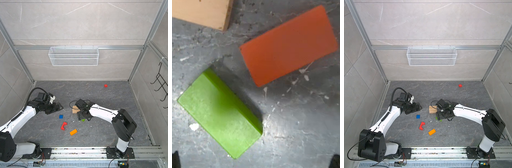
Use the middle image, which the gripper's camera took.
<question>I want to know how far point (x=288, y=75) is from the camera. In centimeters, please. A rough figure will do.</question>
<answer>~14 centimeters</answer>
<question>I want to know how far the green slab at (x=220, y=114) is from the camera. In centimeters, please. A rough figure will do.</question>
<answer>~13 centimeters</answer>
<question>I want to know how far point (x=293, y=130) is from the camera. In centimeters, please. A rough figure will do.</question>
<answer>~15 centimeters</answer>
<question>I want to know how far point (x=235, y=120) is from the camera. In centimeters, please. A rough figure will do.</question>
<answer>~13 centimeters</answer>
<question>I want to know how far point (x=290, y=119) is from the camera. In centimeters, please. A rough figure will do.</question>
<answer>~15 centimeters</answer>
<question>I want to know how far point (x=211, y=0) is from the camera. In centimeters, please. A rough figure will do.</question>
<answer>~11 centimeters</answer>
